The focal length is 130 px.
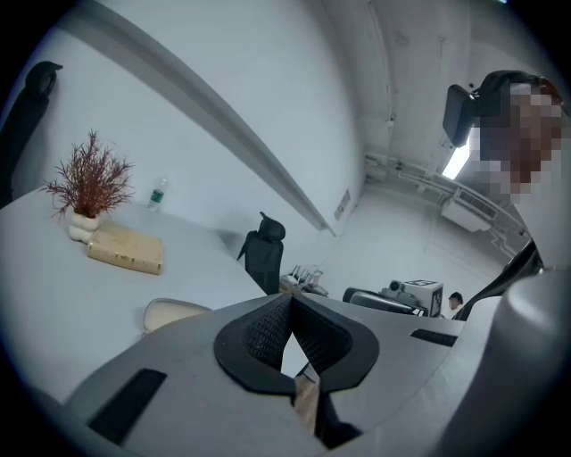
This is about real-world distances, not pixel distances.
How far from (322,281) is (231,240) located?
7.136 ft

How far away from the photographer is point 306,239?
2.16 meters

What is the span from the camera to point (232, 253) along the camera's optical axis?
3.875 feet

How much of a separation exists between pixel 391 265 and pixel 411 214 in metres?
1.14

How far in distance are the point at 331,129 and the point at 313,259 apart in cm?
217.3

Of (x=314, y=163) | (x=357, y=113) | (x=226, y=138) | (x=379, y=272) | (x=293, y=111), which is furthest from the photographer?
(x=379, y=272)

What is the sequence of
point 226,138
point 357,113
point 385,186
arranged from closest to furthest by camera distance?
point 226,138, point 357,113, point 385,186

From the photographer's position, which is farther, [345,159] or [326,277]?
[326,277]

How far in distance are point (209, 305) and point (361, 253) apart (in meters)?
2.74

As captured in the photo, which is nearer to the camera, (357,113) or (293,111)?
(293,111)

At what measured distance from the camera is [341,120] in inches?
50.47

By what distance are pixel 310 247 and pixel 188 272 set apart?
2152 mm

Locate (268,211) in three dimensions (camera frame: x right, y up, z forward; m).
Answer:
(-0.184, 0.169, 1.328)

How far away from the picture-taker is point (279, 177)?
1.21 metres

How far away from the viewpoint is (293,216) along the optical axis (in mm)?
1653

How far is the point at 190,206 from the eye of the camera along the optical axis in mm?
775

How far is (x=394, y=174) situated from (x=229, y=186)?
293.7cm

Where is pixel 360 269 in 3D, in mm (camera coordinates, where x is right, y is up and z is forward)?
(1418, -796, 2362)

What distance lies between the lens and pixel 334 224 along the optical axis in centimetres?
235.3

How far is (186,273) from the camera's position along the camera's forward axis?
38.9cm

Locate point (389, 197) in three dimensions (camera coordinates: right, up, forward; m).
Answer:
(2.233, 0.666, 2.511)

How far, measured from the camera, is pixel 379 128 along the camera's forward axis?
1.55 metres

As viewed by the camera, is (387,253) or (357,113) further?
(387,253)
